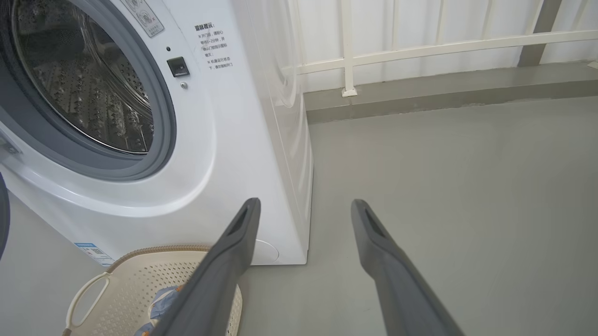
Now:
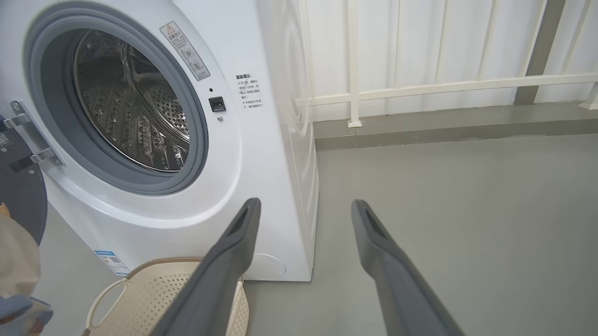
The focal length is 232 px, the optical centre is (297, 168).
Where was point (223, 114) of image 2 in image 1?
[187, 79]
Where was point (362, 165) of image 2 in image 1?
[359, 137]
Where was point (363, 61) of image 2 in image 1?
[357, 22]
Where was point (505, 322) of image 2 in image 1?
[513, 298]
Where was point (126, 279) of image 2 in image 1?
[107, 272]
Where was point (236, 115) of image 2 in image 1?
[201, 79]
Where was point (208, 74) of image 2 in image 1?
[162, 28]
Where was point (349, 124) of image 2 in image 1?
[344, 93]
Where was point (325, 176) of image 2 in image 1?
[319, 151]
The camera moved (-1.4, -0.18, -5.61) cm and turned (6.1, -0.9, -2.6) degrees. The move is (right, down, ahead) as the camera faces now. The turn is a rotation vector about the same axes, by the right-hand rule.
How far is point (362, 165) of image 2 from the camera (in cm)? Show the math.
Same point in image 1: (359, 137)
Lens distortion: small
Without the rotation = (359, 137) rotated by (-6.1, 0.9, 2.6) degrees = (363, 165)
Disparity in x = 363 − 362 = 1 px, too small to triangulate
Depth by eye ≈ 97.3 cm
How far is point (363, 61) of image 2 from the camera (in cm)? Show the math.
Same point in image 1: (357, 22)
Lens distortion: small
Without the rotation = (357, 22) rotated by (-6.1, 0.9, 2.6) degrees = (363, 57)
Disparity in y = 57 − 61 = -4 px, too small to triangulate
Depth by eye ≈ 104.0 cm
